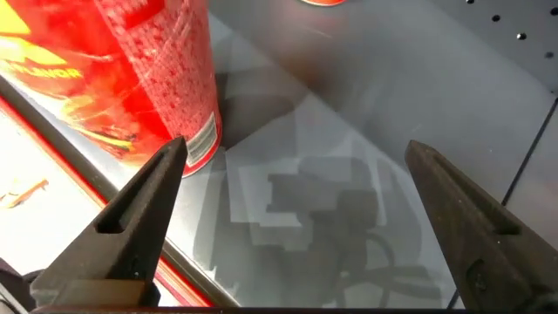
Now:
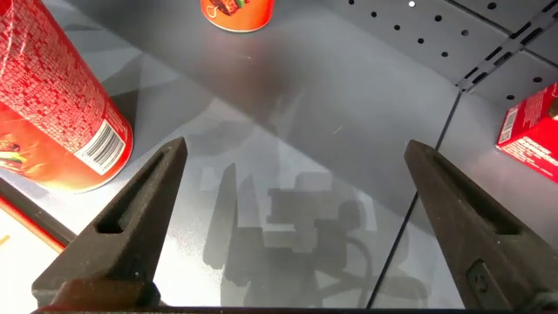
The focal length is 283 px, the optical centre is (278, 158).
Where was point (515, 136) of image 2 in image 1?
out of view
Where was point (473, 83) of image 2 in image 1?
out of view
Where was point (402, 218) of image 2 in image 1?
hidden
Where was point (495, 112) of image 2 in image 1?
out of view
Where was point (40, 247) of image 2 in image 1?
hidden
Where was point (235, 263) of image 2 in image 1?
[320, 274]
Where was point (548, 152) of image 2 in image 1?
out of view
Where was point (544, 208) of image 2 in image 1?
out of view
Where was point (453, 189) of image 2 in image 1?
on the gripper
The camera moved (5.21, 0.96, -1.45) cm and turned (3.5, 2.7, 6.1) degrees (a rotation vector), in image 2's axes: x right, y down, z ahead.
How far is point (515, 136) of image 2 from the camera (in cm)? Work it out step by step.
In image 1: out of view, so can't triangulate
Estimated depth ≈ 22.4 cm
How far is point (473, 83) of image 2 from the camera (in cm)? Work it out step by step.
In image 1: out of view, so can't triangulate
Estimated depth ≈ 25.8 cm
